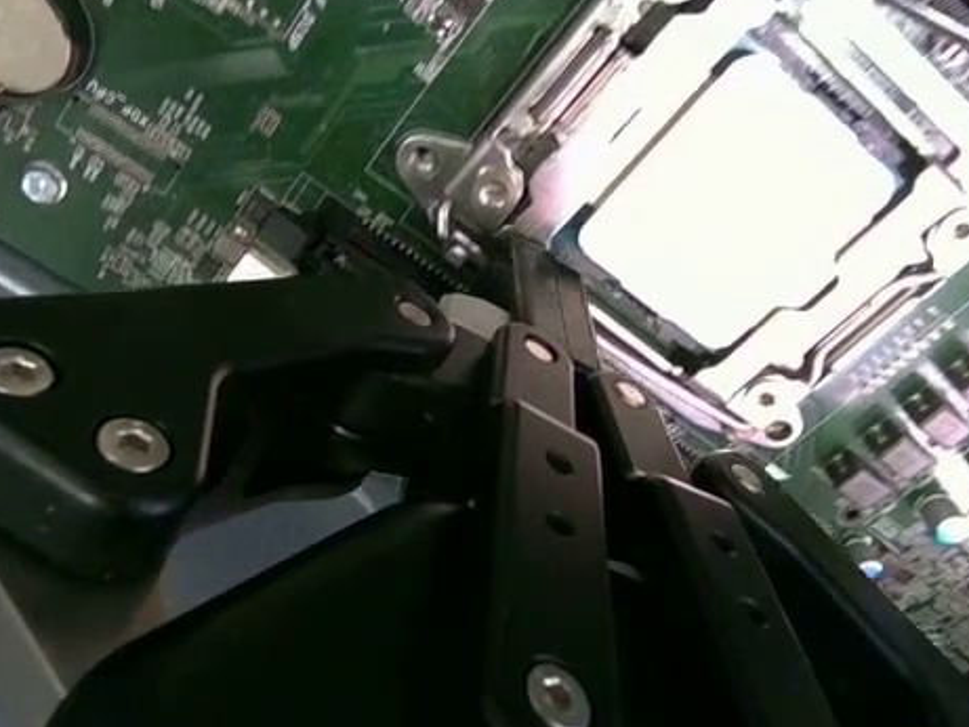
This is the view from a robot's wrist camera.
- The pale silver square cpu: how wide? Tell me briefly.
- The pale silver square cpu: about 44mm.
